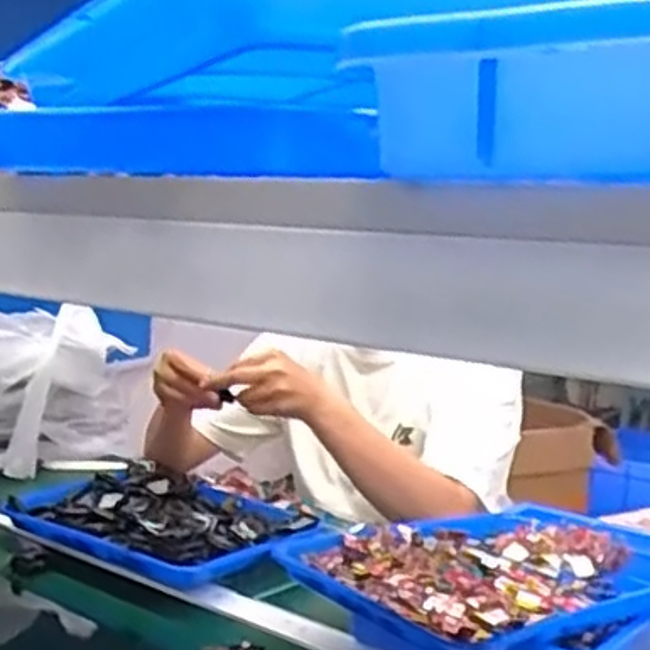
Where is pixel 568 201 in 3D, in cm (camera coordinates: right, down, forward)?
(6.8, -3.4, 31.0)

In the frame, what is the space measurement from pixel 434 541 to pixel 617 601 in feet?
0.546

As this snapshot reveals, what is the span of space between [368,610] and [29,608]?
738mm

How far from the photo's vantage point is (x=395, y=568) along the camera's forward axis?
86.3 centimetres

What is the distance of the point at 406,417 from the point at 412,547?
0.383m

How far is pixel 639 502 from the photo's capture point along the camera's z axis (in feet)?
8.991

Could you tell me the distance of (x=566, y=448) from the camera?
106.89 inches

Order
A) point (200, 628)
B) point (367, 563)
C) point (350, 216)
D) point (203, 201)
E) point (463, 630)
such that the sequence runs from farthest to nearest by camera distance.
point (200, 628) > point (367, 563) > point (463, 630) > point (203, 201) > point (350, 216)

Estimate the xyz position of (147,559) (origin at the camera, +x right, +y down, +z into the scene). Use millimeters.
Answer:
(-174, 230, 968)

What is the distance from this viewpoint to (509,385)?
1.240m

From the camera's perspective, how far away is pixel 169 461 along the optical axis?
49.79 inches

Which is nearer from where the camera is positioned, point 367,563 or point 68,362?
point 367,563

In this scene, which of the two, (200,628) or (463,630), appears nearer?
(463,630)

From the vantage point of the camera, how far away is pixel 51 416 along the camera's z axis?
137.5cm

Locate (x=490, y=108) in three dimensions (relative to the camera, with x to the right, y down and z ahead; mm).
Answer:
(45, -59, 306)

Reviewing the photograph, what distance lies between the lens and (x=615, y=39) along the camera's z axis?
0.284 metres

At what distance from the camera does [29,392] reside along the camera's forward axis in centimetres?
130.0

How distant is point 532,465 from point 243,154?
2.386m

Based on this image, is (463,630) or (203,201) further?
(463,630)

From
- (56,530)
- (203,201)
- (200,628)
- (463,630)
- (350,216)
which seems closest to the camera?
(350,216)

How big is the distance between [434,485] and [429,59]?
868 millimetres

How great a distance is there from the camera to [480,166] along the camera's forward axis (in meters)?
0.313

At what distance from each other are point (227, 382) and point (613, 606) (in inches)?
18.08
